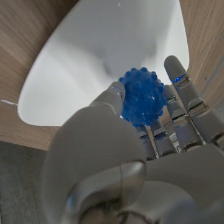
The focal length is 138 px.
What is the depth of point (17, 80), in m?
0.14
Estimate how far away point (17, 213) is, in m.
0.96
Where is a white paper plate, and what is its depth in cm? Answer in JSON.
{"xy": [101, 56], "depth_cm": 15.3}
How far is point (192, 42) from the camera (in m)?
0.24
